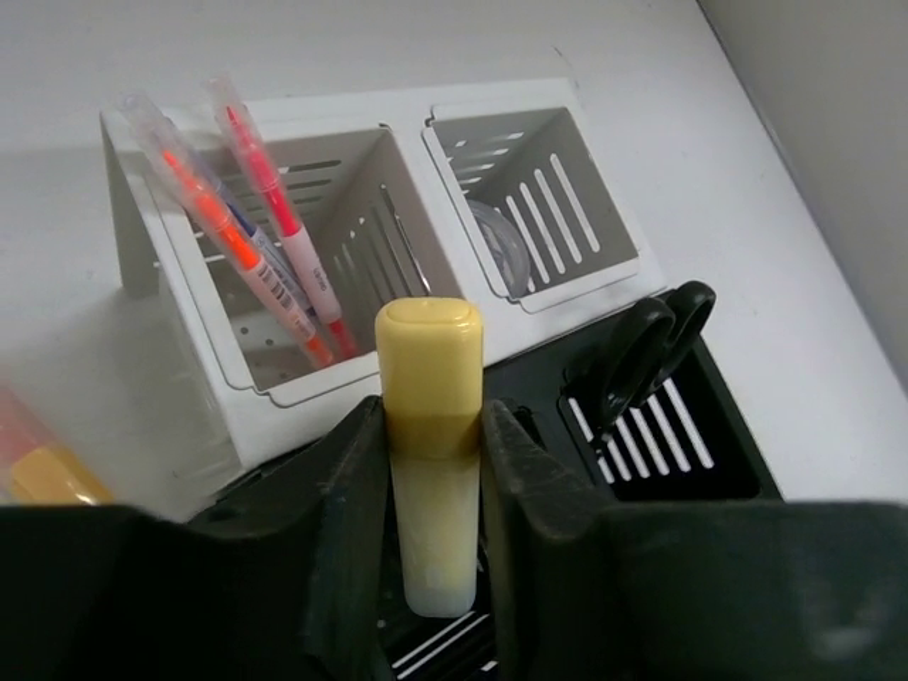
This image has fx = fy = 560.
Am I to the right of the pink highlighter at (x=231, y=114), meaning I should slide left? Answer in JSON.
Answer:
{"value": true}
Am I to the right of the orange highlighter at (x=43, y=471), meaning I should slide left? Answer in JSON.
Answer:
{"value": true}
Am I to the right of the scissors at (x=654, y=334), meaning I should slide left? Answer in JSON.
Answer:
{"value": false}
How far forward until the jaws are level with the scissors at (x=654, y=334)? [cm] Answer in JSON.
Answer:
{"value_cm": 4.8}
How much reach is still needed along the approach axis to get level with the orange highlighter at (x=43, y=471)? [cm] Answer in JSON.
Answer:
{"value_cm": 1.5}
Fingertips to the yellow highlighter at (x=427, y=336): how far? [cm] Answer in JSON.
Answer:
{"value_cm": 3.8}
